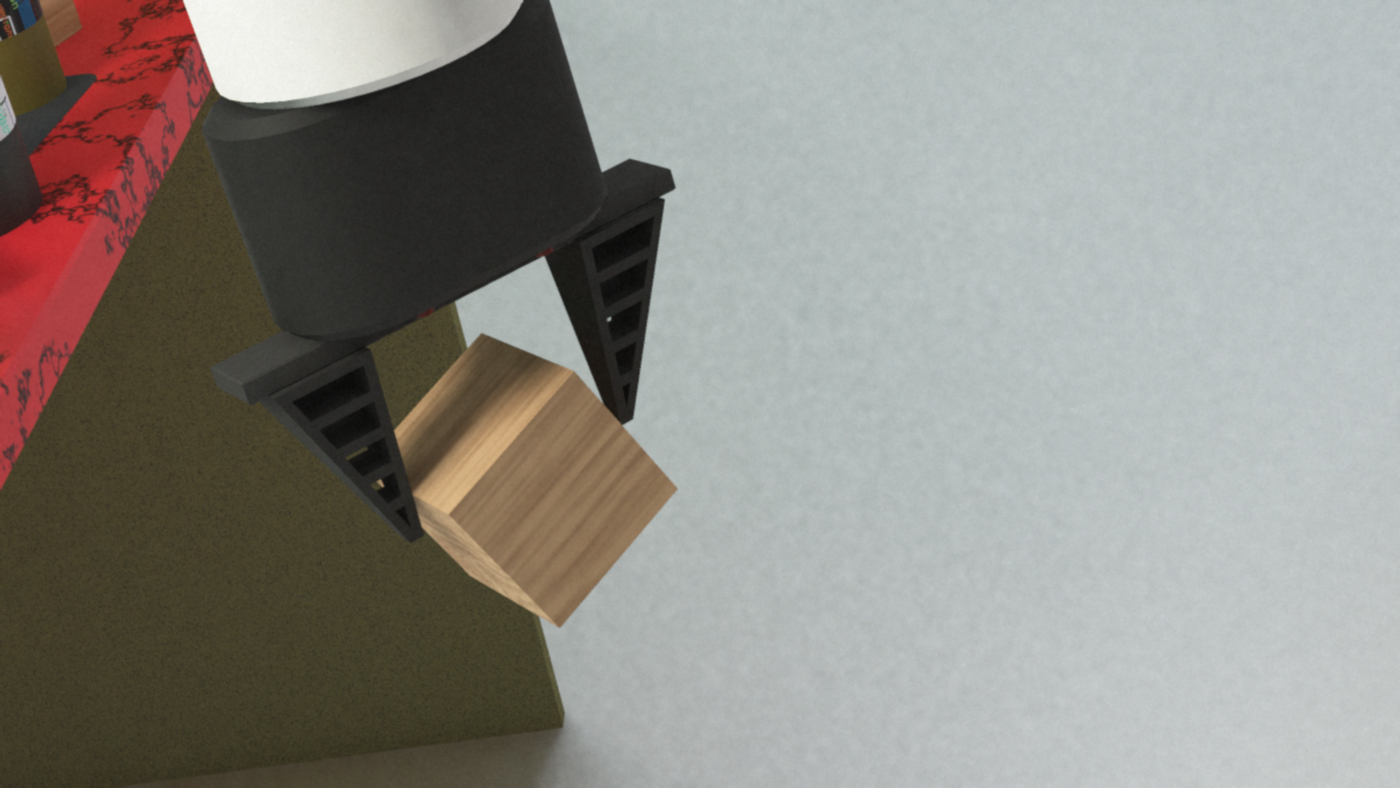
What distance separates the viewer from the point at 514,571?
1.885 feet

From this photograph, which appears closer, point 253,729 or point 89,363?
point 89,363

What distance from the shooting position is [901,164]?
275.9cm

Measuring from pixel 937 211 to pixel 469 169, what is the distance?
6.967 ft

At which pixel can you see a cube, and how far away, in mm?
(527, 477), 571 mm

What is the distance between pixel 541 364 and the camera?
58.2 centimetres

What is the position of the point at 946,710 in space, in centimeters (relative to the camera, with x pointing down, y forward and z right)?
(25.1, 187.0, 19.5)

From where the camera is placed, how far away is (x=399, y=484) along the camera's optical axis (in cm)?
57.2

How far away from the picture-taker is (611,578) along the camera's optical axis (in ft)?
6.96

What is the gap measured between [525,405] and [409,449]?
0.04 metres

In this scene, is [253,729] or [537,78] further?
[253,729]

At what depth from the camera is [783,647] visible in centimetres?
198.3

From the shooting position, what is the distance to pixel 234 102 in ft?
1.77

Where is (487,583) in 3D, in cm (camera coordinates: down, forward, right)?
(4.9, 61.2, -5.5)

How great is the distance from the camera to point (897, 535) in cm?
209.6

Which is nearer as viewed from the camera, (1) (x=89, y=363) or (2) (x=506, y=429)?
(2) (x=506, y=429)

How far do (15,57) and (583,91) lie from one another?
1.96m

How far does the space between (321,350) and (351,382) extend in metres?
0.02
